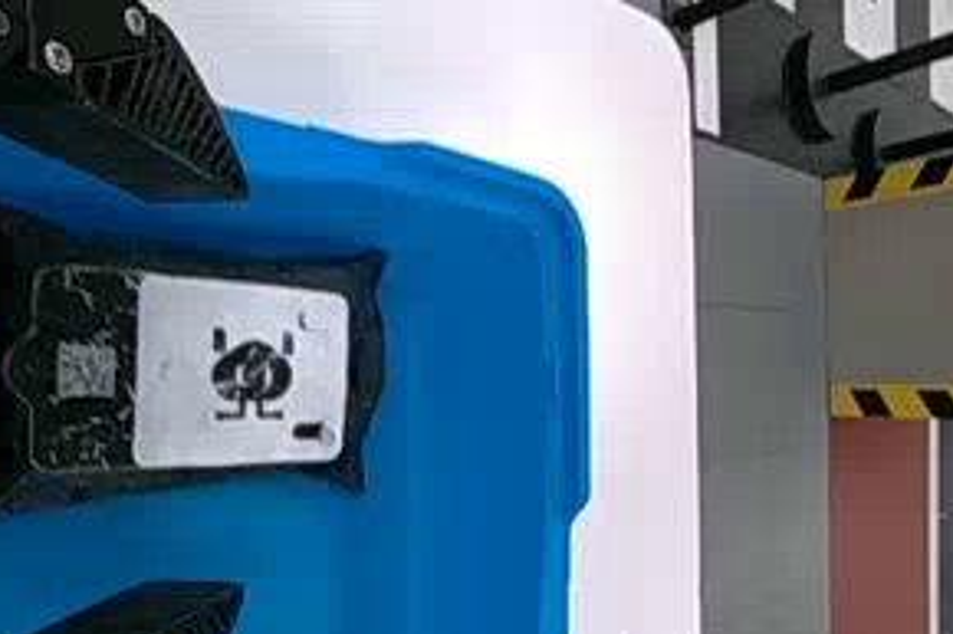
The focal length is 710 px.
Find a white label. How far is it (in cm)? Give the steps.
Location: (241, 339)
Edge pixels: (139, 371), (346, 381)
Size in pixels = √((346 - 139)² + (381 - 371)²) = 207 px
True size ≈ 6.3 cm
Depth = focal length × true size / size in pixels = 710 × 6.3 / 207 = 21.6 cm
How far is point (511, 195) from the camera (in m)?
0.24
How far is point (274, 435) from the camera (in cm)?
22.3
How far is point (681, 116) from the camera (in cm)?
42.7
